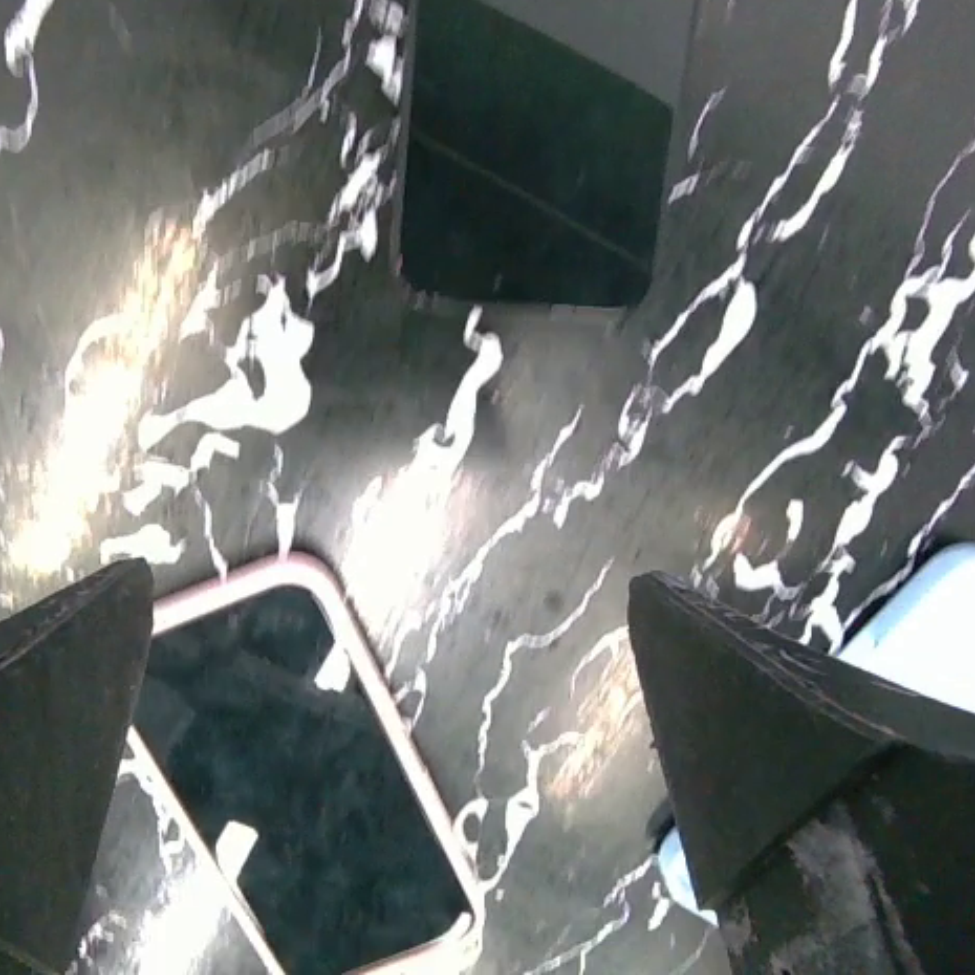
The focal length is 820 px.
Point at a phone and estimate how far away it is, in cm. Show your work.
Pixel: (271, 728)
Edges: (192, 842), (408, 738)
Span in pixels = sqrt((408 - 192)^2 + (842 - 738)^2) = 240 px
Real span ≈ 7.7 cm
Distance from the camera = focal length * real span / span in pixels = 820 * 7.7 / 240 = 26.3 cm
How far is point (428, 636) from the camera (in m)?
0.253
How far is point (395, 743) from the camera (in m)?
0.250
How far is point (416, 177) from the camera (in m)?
0.212
